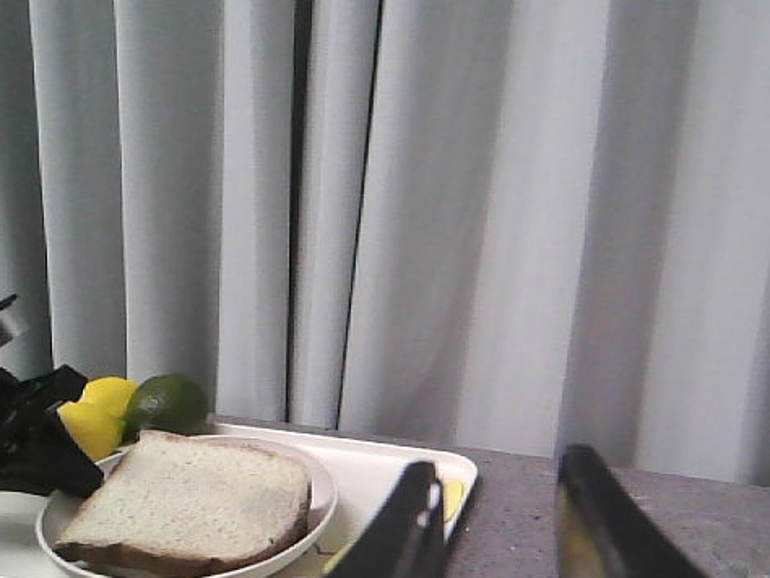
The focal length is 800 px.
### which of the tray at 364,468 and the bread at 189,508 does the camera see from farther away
tray

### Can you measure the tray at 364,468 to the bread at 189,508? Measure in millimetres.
194

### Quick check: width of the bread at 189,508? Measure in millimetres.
144

